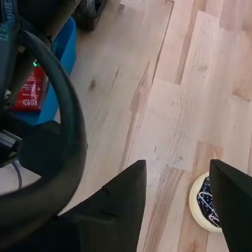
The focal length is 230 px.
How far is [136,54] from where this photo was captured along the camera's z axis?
0.360 meters

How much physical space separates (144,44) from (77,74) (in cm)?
11.6

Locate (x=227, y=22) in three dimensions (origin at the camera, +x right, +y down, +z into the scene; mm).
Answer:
(185, -190, 390)

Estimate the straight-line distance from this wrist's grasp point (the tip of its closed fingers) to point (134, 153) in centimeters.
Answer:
21.5

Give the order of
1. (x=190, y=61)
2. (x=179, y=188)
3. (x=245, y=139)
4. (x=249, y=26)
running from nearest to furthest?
(x=179, y=188), (x=245, y=139), (x=190, y=61), (x=249, y=26)

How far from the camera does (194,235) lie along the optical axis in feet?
0.971

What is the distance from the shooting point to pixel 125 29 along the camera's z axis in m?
0.370

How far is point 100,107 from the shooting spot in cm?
33.5

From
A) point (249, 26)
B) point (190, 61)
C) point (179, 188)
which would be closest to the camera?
point (179, 188)

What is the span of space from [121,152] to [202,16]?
0.281 metres

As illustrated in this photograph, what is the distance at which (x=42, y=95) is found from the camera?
31.3 cm

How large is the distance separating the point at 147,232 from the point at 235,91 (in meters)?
0.257

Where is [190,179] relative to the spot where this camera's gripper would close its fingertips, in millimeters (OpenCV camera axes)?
(66, 57, 208)

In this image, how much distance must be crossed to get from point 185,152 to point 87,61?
0.199 metres

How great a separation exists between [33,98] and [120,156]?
13.5 centimetres

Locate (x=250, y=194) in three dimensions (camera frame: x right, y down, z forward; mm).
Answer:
(38, 21, 65)

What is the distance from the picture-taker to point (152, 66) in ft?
1.170

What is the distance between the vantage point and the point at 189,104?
344mm

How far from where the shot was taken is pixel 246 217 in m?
0.066

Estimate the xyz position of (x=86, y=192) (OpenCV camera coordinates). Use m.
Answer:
(-0.050, 0.087, 0.304)

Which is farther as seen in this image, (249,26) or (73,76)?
(249,26)

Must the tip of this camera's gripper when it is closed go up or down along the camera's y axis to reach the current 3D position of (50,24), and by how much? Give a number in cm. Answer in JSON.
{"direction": "up", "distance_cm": 9.1}

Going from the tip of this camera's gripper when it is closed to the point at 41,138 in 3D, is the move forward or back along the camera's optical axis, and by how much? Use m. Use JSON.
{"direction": "forward", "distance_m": 0.048}

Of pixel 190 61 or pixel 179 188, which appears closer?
pixel 179 188

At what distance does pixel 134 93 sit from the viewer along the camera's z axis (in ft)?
1.125

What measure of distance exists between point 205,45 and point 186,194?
0.249 metres

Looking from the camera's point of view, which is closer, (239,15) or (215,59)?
(215,59)
